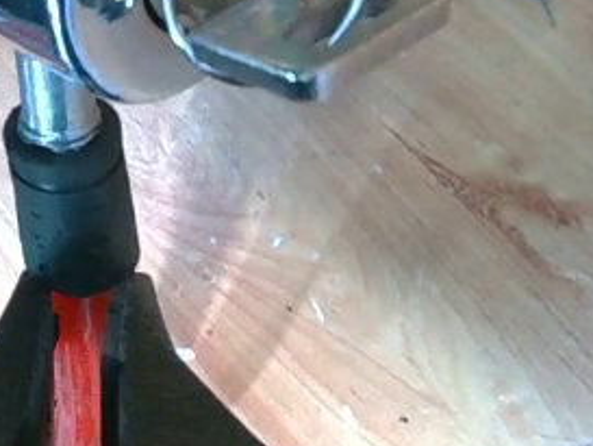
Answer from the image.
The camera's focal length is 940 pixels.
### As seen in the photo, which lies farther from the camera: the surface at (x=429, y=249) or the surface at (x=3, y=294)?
The surface at (x=3, y=294)

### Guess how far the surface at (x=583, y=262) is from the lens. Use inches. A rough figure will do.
Around 5 inches

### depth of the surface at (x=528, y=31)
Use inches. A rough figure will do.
Around 5 inches

